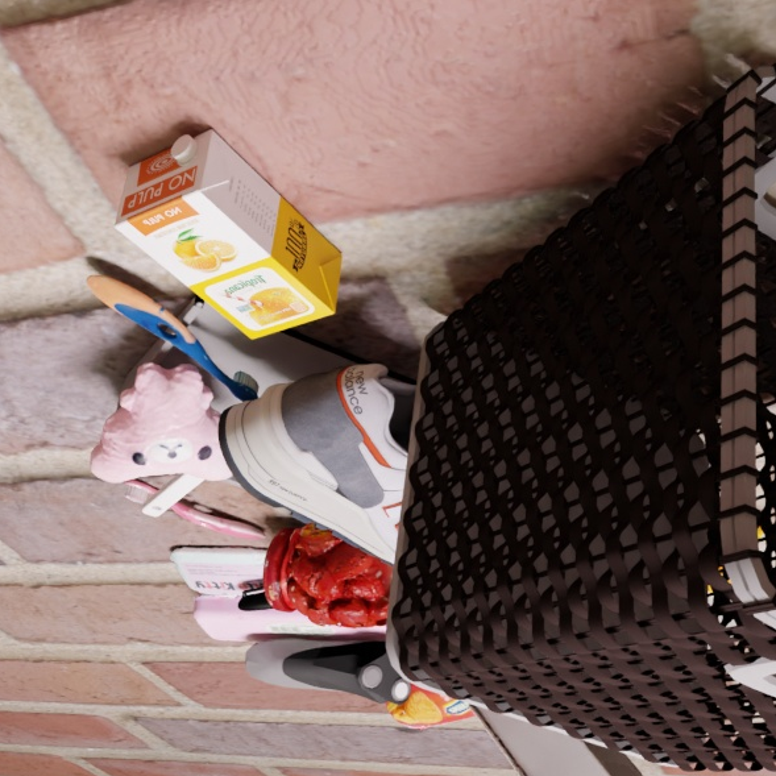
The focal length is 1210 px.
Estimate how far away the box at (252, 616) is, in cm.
110.3
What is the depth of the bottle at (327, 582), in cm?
96.8
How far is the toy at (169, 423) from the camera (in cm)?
77.9
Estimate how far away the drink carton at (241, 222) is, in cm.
64.2
